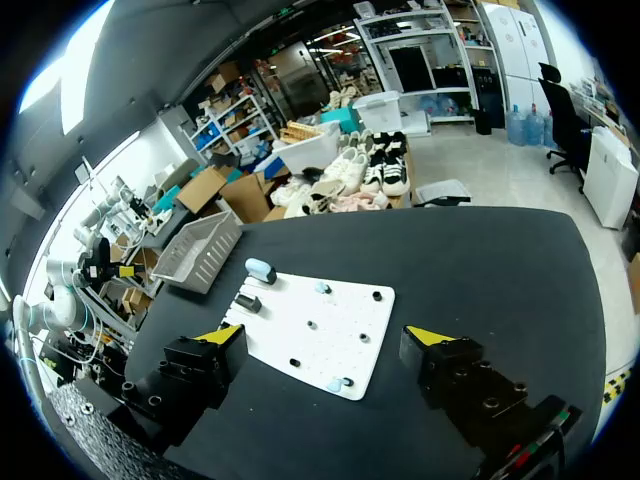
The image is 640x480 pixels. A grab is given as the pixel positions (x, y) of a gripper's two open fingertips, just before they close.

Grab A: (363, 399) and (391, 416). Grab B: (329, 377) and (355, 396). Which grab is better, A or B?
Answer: B

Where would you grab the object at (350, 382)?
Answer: [[331, 376], [356, 392]]

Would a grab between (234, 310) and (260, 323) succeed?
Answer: No

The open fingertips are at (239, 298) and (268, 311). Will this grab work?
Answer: Yes

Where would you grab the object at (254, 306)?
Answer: [[246, 318], [257, 293]]

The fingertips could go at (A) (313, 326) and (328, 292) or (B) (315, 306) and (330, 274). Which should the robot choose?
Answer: B

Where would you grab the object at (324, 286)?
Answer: [[319, 299], [327, 280]]

